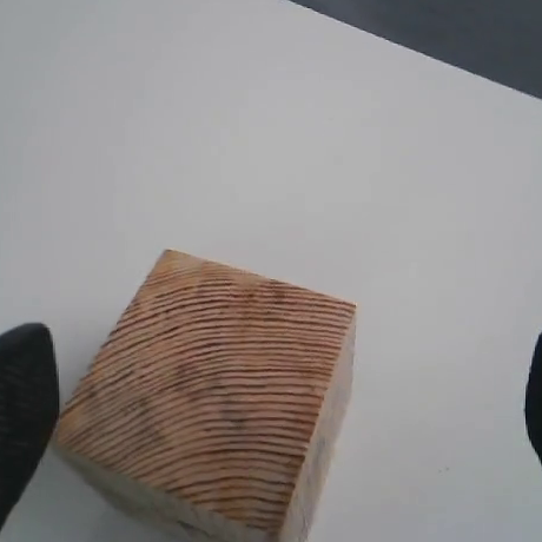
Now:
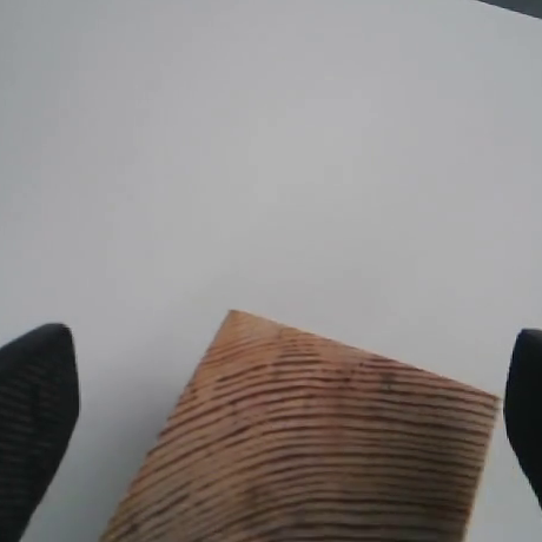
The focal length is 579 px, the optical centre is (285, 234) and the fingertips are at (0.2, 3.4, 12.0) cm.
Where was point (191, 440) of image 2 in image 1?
[135, 336]
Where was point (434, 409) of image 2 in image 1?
[311, 313]
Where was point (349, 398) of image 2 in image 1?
[252, 307]
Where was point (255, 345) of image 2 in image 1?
[183, 273]
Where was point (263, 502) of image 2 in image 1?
[189, 374]
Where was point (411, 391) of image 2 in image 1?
[296, 302]
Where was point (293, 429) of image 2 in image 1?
[212, 327]
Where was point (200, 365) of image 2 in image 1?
[142, 287]
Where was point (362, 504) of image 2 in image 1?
[258, 372]
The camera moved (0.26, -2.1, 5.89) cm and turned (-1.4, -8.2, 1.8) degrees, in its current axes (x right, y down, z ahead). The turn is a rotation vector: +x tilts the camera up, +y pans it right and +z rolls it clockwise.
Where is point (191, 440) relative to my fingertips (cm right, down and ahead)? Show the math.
Match in image 1: (135, 336)
Lens distortion: small
Without the rotation = (135, 336) rotated by (1.4, 8.2, -1.8) degrees = (224, 322)
Shift in y = 322 - 440 = -118 px
Pixels from centre = 322 - 234 = 88 px
Depth = (focal length * move down - pixels from centre * move ahead) / shift = (579 * (-2.1) - 88 * 5.89) / (-118) = (-1215.9 - 518.32) / (-118) = -1734.22 / (-118) = 14.7 cm
Right of the camera = (x - centre x) * depth / focal length = (191 - 285) * 14.7 / 579 = -2.4 cm
Down from the camera = (y - centre y) * depth / focal length = (440 - 234) * 14.7 / 579 = 5.2 cm
Offset = (right, down, depth) - fingertips = (-2.4, 5.2, 14.7) - (0.2, 3.4, 12.0) = (-2.6, 1.8, 2.7) cm
Is that point where the fingertips would close? no
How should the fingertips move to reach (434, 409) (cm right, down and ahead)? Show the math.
Match in image 1: (311, 313)
Lens distortion: small
Without the rotation = (311, 313) rotated by (1.4, 8.2, -1.8) degrees = (397, 298)
Shift in y = 298 - 409 = -111 px
Pixels from centre = 298 - 234 = 64 px
Depth = (focal length * move down - pixels from centre * move ahead) / shift = (579 * (-2.1) - 64 * 5.89) / (-111) = (-1215.9 - 376.96) / (-111) = -1592.86 / (-111) = 14.4 cm
Right of the camera = (x - centre x) * depth / focal length = (434 - 285) * 14.4 / 579 = 3.7 cm
Down from the camera = (y - centre y) * depth / focal length = (409 - 234) * 14.4 / 579 = 4.4 cm
Offset = (right, down, depth) - fingertips = (3.7, 4.4, 14.4) - (0.2, 3.4, 12.0) = (3.5, 1.0, 2.4) cm
Is that point where the fingertips would close? no
